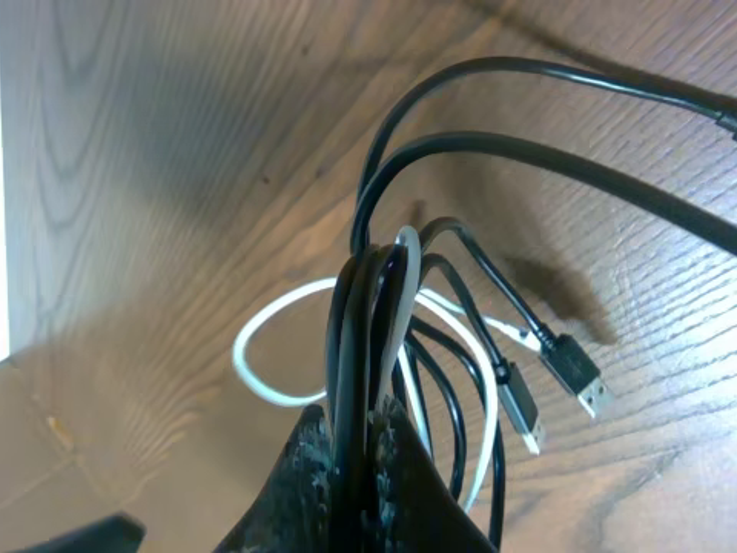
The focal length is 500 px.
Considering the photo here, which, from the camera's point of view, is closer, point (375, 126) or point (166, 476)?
point (375, 126)

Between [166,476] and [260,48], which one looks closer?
[260,48]

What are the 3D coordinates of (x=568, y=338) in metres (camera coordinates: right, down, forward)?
(0.084, 0.026, 0.215)

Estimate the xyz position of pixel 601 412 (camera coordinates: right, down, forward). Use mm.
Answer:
(107, 63, 236)

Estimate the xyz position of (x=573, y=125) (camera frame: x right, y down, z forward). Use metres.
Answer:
(0.077, -0.057, 0.192)

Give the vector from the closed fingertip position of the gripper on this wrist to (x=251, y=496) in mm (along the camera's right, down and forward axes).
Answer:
(-113, 188, 403)

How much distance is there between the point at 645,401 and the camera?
222mm

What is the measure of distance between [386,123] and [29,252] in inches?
21.20

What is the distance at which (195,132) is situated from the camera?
0.314 m

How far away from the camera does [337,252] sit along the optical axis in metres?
0.288

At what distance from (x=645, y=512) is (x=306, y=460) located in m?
0.239

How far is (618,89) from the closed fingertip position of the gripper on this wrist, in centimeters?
15.9

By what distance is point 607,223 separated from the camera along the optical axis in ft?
0.657

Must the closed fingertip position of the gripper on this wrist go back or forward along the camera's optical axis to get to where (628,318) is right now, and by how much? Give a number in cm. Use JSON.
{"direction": "forward", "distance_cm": 11.6}

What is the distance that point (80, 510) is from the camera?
814 mm

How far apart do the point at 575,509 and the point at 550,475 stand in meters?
0.022

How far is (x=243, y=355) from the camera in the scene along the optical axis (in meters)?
0.391

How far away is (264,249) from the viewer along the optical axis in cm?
32.3

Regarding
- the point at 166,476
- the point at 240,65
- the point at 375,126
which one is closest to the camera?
the point at 375,126

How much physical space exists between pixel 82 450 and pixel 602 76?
36.78 inches

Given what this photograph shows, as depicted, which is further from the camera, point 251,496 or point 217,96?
point 251,496

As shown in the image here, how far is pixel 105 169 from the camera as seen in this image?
39.7 centimetres

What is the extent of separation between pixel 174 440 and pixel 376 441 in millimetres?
543

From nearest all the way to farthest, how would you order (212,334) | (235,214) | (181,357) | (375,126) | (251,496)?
(375,126) < (235,214) < (212,334) < (181,357) < (251,496)

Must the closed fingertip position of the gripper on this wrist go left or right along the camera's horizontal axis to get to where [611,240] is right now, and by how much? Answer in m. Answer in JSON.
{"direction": "right", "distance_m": 0.101}

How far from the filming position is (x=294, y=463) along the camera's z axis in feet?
0.236

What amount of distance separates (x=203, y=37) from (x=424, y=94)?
0.471 feet
